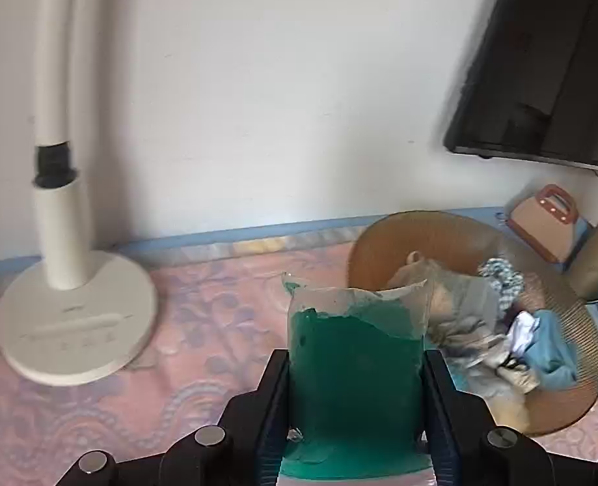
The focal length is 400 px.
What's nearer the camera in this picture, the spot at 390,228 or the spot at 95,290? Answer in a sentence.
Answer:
The closer one is the spot at 95,290.
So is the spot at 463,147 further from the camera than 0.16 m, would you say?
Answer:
Yes
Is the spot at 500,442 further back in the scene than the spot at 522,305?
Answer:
No
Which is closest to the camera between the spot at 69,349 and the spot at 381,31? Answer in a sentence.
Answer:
The closer one is the spot at 69,349.
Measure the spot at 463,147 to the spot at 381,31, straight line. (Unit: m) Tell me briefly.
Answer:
Roughly 0.149 m.
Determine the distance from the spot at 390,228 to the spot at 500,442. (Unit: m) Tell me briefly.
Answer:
Just about 0.332 m.
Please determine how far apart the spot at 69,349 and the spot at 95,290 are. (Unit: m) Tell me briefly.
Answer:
Somewhere around 0.069 m.
